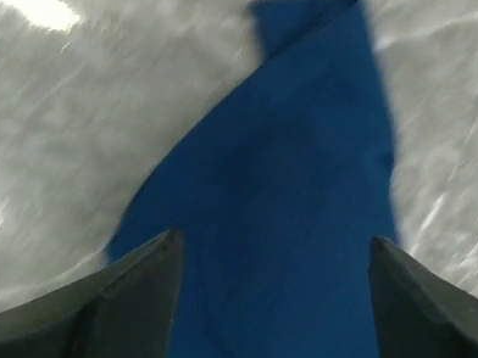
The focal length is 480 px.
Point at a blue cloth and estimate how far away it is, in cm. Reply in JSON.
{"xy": [273, 188], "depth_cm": 29.6}
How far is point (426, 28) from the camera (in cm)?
31.9
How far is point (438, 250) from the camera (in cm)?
37.6
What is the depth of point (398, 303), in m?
0.110
